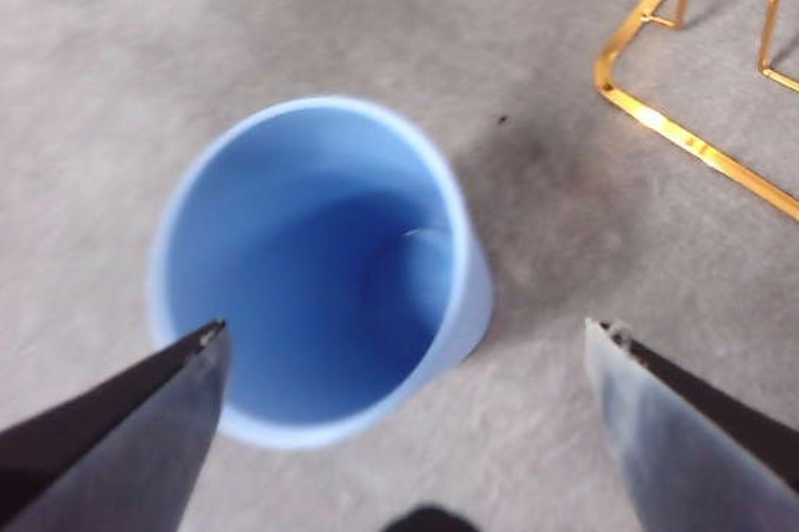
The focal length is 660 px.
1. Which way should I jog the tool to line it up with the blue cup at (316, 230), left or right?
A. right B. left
B. left
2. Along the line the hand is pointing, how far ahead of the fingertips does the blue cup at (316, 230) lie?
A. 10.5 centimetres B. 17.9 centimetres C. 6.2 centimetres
A. 10.5 centimetres
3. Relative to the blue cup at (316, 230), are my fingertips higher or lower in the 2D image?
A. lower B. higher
A. lower
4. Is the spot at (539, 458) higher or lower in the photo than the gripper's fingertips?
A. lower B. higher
A. lower
